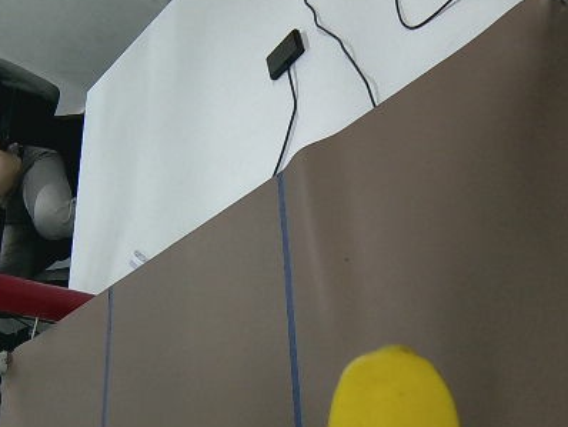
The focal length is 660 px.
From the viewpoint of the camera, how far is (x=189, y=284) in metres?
0.871

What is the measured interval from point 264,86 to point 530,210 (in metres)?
0.638

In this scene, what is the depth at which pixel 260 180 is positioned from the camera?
3.305 feet

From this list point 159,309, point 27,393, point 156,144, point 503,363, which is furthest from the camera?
point 156,144

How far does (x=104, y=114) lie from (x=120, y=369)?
77.5 centimetres

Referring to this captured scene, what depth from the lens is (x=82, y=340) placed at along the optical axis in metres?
1.064

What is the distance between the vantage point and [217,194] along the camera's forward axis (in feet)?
3.569

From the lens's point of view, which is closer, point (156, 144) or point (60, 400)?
point (60, 400)

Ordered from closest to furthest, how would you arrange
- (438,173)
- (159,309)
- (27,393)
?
(438,173)
(159,309)
(27,393)

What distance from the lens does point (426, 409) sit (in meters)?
0.154

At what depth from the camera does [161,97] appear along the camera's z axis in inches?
53.26

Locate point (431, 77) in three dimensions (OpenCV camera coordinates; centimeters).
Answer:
(14.3, -13.2, 64.0)

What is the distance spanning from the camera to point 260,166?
1019 millimetres

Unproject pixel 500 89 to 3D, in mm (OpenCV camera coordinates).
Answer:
(189, -109, 571)

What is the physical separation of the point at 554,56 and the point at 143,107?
1.010 m

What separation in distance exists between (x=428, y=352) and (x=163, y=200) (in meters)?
0.771

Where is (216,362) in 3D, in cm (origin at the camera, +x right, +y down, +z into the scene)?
(-8.0, 17.5, 77.6)

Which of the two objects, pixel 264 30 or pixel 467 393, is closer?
pixel 467 393

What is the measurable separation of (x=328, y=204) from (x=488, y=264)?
0.219 metres

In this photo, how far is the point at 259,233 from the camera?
30.93 inches

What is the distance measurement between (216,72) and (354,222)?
63.6 centimetres

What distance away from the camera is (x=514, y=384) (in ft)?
1.564

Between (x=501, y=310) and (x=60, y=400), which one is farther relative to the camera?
(x=60, y=400)
